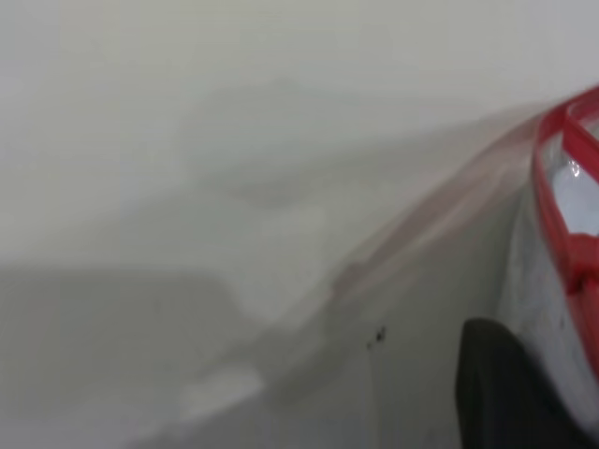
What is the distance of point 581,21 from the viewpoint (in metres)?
0.26

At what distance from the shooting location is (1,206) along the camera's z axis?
160 millimetres

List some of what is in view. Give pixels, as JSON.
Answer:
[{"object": "zipper", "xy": [562, 215]}]
